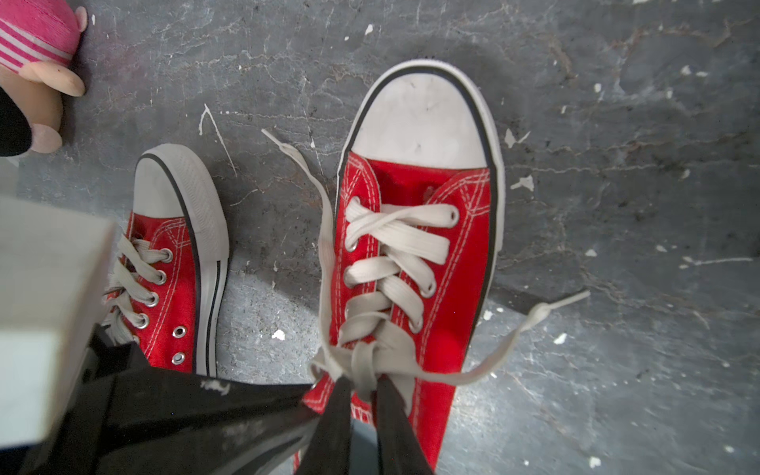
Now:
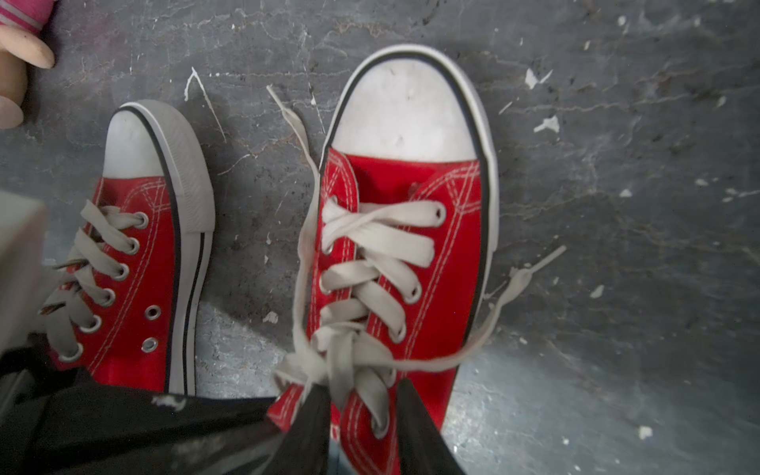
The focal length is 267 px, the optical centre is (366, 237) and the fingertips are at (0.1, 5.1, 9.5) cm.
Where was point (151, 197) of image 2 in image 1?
[174, 235]
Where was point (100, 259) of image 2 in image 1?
[135, 288]
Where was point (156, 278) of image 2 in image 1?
[181, 303]
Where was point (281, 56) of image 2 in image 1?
[283, 99]
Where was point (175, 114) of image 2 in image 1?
[191, 158]
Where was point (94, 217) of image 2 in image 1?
[128, 251]
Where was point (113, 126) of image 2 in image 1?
[139, 171]
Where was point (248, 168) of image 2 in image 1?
[256, 201]
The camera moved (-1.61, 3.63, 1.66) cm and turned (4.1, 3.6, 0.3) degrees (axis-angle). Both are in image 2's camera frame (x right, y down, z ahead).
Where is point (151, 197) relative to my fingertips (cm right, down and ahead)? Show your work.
In image 1: (174, 235)
Lens distortion: small
Corrected for the turn = (174, 235) rotated by (-4.1, -3.6, -0.3) degrees = (147, 256)
Disparity in y = 256 - 197 = 59 px
Pixels from centre = 256 - 237 = 19 px
Depth = (focal length * move down - pixels from centre * move ahead) / disparity = (267 * 3.63 - 19 * 1.66) / 59 = (969.21 - 31.54) / 59 = 937.67 / 59 = 15.9 cm
Right of the camera ≈ -12.8 cm
Down from the camera ≈ -2.2 cm
Offset = (right, down, depth) - fingertips = (-12.8, -2.2, 15.9) - (0.1, 5.1, 9.5) = (-12.9, -7.3, 6.4) cm
Is that point where the fingertips would close? no
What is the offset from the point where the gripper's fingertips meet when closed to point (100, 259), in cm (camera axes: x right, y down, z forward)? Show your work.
In image 1: (135, 288)
Lens distortion: small
Corrected for the turn = (135, 288) rotated by (-4.1, -3.6, -0.3) degrees = (100, 313)
Disparity in y = 313 - 259 = 54 px
Pixels from centre = 313 - 237 = 76 px
Depth = (focal length * move down - pixels from centre * move ahead) / disparity = (267 * 3.63 - 76 * 1.66) / 54 = (969.21 - 126.16) / 54 = 843.05 / 54 = 15.6 cm
Right of the camera = (x - centre x) * depth / focal length = (100 - 366) * 15.6 / 267 = -15.5 cm
Down from the camera = (y - centre y) * depth / focal length = (259 - 237) * 15.6 / 267 = 1.3 cm
Offset = (right, down, depth) - fingertips = (-15.5, 1.3, 15.6) - (0.1, 5.1, 9.5) = (-15.6, -3.8, 6.1) cm
Is that point where the fingertips would close? no
